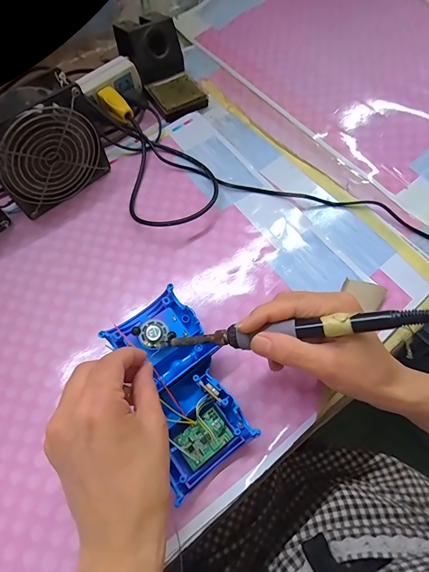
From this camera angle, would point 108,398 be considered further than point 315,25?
No

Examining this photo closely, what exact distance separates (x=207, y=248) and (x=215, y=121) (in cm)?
20.9

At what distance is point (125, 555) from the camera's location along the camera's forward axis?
18.2cm

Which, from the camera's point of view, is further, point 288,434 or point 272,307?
point 288,434

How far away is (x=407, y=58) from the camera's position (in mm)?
513

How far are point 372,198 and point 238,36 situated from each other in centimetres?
36.5

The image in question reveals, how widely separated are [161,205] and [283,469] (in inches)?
15.08

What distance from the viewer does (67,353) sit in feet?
1.106

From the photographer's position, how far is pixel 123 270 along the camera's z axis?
37.7cm

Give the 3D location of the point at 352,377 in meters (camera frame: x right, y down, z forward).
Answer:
(0.096, 0.064, 0.235)

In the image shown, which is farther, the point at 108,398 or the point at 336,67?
the point at 336,67

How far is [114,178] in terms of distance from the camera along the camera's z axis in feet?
1.429

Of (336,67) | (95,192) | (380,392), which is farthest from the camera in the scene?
(336,67)

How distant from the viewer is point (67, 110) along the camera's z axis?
0.349m

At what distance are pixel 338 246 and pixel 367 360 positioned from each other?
0.179m

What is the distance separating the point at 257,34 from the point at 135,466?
2.092 ft

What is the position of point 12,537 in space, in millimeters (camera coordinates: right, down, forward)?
(-162, 201, 271)

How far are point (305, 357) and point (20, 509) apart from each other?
0.871 ft

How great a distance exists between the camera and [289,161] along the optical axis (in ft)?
1.458

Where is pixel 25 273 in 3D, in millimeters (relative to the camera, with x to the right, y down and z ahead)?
(-211, -14, 377)

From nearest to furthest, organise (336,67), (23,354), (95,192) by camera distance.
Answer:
(23,354)
(95,192)
(336,67)

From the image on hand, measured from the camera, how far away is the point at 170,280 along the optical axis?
1.209ft

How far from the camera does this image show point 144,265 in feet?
1.243
